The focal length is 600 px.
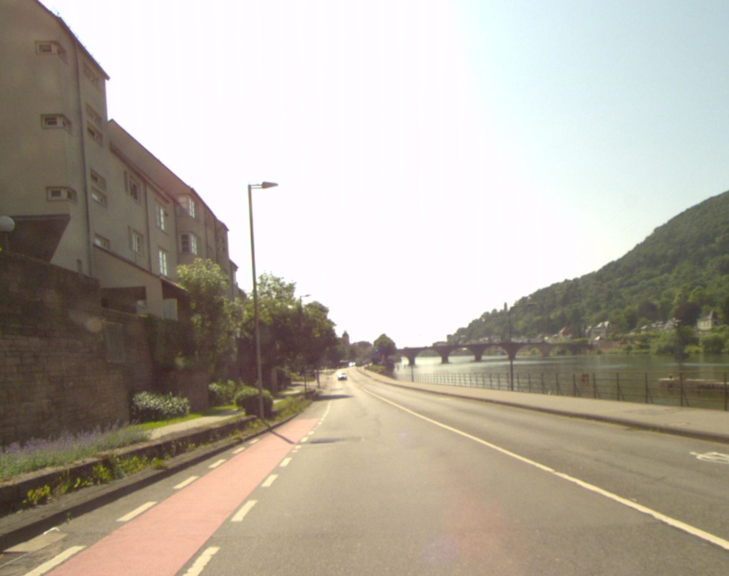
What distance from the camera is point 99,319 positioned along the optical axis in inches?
667

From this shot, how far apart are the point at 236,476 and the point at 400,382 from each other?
61.8 metres

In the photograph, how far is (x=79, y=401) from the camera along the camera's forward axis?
49.2 feet

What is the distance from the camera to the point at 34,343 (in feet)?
43.9

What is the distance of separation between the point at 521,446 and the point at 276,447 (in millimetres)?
5673

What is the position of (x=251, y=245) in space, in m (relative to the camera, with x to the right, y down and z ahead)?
(-3.73, -1.31, 20.90)

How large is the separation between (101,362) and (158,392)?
23.3 feet

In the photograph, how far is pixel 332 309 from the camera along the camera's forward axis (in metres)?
52.4

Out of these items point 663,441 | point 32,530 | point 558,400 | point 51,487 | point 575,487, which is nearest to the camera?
point 32,530

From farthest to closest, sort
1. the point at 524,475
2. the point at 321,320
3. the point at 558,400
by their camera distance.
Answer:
the point at 321,320
the point at 558,400
the point at 524,475

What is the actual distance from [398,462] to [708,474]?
5095 mm

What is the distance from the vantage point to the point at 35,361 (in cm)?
1333

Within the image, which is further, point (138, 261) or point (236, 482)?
point (138, 261)

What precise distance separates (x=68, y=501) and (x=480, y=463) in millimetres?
6448

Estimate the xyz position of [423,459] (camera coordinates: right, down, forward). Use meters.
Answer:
(1.12, 3.22, 10.89)

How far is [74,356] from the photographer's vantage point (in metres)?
15.1

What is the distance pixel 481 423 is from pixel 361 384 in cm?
5489

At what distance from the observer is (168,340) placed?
997 inches

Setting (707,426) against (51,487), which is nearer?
(51,487)

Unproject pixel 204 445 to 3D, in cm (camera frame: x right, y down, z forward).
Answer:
(-344, 343, 1278)

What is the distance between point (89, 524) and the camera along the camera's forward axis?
6.77 meters

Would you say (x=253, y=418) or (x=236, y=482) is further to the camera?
(x=253, y=418)

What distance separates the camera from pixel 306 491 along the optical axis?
8.28 metres
